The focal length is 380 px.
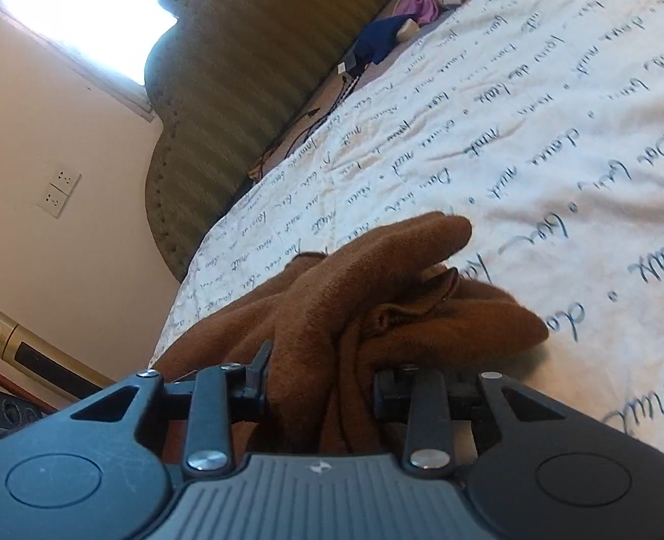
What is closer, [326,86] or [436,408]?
[436,408]

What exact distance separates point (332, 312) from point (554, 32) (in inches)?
14.42

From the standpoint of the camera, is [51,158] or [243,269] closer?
[243,269]

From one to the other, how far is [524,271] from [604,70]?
17.8cm

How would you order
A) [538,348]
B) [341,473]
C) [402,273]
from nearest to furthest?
[341,473] → [402,273] → [538,348]

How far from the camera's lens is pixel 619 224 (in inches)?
6.43

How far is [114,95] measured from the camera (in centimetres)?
100.2

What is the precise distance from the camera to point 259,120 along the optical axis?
1161 mm

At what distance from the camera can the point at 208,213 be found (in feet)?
3.801

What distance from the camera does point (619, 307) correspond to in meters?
0.148

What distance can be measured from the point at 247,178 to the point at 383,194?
2.883ft

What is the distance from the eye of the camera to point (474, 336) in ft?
0.413

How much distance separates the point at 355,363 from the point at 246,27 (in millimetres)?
1315

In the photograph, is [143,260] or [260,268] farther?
[143,260]

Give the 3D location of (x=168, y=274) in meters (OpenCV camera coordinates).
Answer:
(-0.542, 0.016, 1.175)

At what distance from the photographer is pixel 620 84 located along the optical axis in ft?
0.609

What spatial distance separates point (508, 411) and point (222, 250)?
69.0cm

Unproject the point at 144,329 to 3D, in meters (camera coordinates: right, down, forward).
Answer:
(-0.635, 0.205, 1.170)

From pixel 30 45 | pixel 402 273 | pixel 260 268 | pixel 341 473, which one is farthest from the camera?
pixel 30 45

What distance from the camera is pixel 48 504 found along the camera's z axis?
3.6cm

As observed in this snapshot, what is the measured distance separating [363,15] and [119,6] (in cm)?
92.3

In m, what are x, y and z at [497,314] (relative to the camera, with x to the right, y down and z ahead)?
(0.063, 0.017, 0.133)

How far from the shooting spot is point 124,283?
111.6cm
